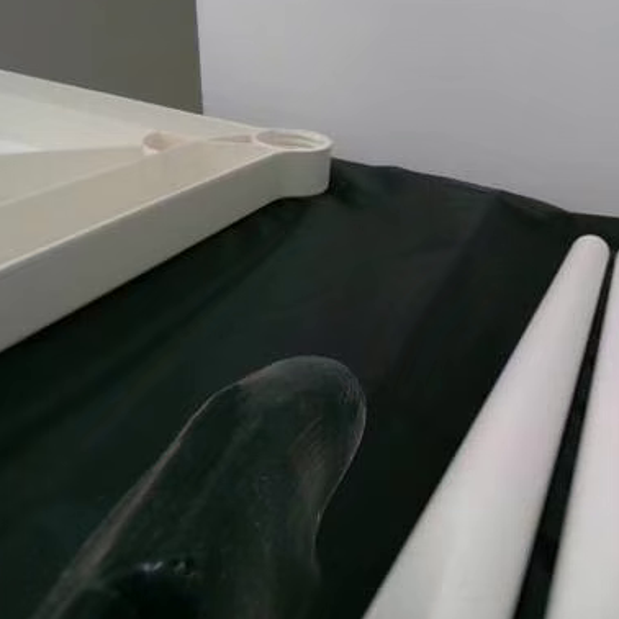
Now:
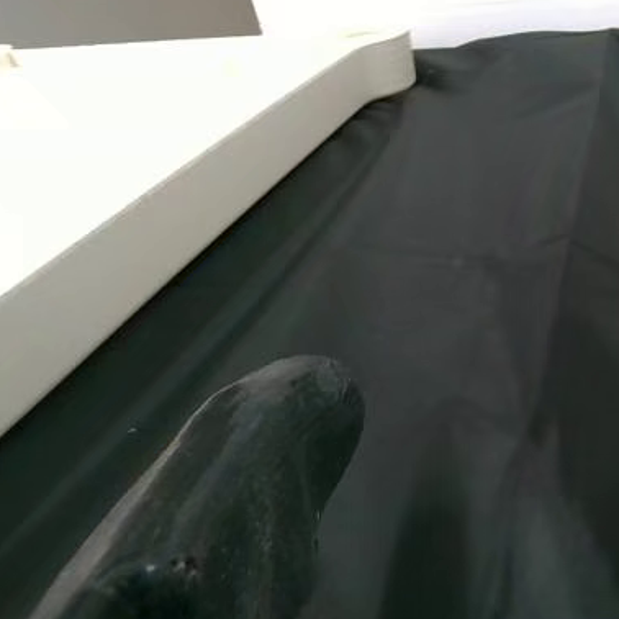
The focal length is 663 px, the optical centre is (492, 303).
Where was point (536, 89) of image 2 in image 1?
[419, 229]
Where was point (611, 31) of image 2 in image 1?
[500, 194]
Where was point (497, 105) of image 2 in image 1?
[382, 234]
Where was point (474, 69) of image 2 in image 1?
[379, 193]
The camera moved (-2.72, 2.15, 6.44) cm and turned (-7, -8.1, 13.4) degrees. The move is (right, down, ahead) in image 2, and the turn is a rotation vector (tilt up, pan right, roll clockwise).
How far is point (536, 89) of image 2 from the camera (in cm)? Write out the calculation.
In image 1: (419, 229)
Lens distortion: small
Without the rotation = (419, 229) rotated by (7, 8.1, -13.4) degrees = (487, 155)
Shift in y = 155 - 89 = 66 px
Pixels from centre = 155 - 303 = -148 px
Depth = (focal length · move down - pixels from centre · move ahead) / shift = (663 · 2.15 - (-148) · 6.44) / 66 = (1425.45 - (-953.12)) / 66 = 2378.57 / 66 = 36.0 cm
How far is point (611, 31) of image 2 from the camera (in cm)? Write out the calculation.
In image 1: (500, 194)
Lens distortion: small
Without the rotation = (500, 194) rotated by (7, 8.1, -13.4) degrees = (559, 98)
Shift in y = 98 - 31 = 67 px
Pixels from centre = 98 - 303 = -205 px
Depth = (focal length · move down - pixels from centre · move ahead) / shift = (663 · 2.15 - (-205) · 6.44) / 67 = (1425.45 - (-1320.2)) / 67 = 2745.65 / 67 = 41.0 cm
